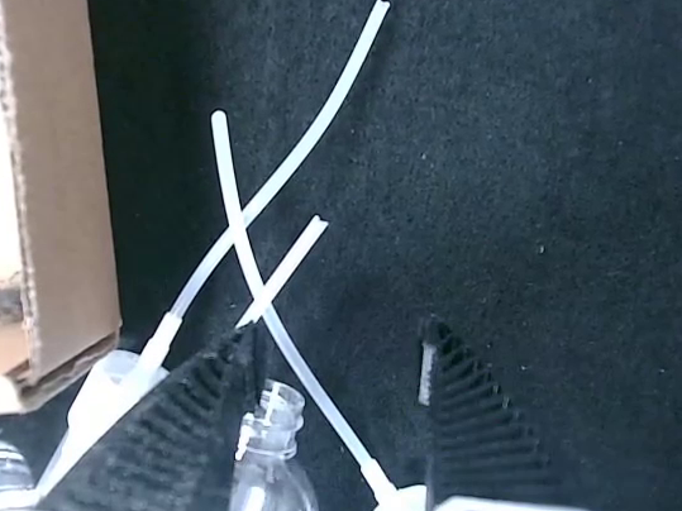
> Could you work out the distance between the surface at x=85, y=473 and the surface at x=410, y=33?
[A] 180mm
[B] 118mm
B
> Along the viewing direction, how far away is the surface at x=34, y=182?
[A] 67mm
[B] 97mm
B
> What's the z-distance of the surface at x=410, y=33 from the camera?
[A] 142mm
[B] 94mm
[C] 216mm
A
